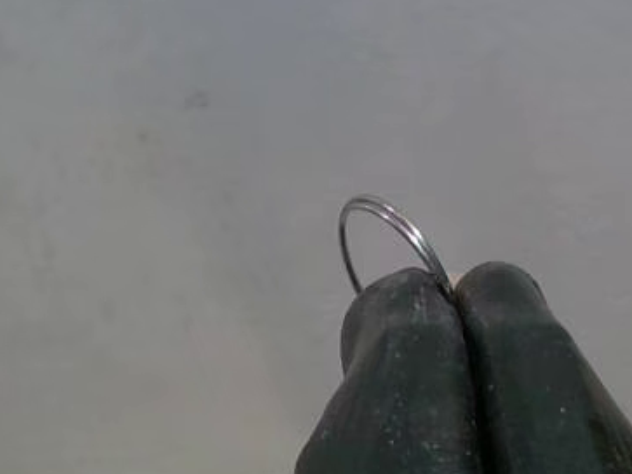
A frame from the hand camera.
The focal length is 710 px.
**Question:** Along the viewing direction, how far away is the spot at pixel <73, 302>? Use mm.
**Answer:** roughly 873 mm

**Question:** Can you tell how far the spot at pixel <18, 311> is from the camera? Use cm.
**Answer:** roughly 90 cm

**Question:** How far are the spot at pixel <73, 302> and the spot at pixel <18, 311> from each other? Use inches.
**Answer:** roughly 3 in

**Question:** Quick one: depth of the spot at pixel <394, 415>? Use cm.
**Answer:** roughly 6 cm

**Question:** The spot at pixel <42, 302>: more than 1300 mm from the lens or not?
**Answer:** nope

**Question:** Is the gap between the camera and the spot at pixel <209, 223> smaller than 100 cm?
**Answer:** yep

